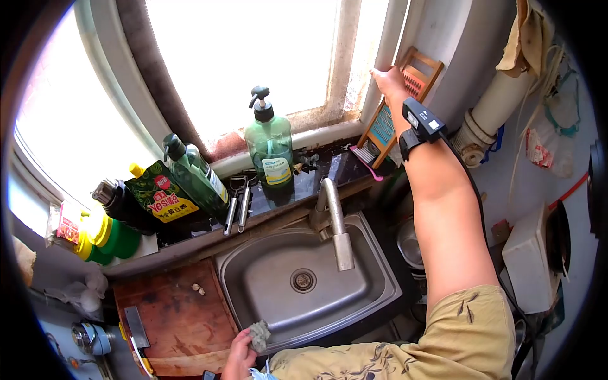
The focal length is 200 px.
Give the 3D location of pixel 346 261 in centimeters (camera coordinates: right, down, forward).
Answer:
(6.5, 11.7, 30.1)

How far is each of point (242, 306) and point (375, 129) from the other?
815 millimetres

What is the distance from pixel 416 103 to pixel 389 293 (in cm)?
59.9

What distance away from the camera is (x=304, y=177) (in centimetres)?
73.7

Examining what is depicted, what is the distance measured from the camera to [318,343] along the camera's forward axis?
0.48 meters

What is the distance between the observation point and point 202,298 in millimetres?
495

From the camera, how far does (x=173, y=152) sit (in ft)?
0.92

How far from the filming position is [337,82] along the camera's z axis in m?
0.41

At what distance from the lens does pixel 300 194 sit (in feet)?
2.39

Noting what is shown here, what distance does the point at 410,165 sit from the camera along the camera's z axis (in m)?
0.25

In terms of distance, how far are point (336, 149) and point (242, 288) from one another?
0.66 m

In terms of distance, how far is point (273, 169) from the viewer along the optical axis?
1.422ft

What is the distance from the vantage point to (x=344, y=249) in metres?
0.31

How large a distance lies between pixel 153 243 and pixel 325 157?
0.58m

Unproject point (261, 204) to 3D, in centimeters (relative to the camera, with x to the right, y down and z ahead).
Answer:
(-11.8, 4.0, 49.2)

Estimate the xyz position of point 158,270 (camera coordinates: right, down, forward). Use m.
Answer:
(-0.546, 0.299, 0.514)
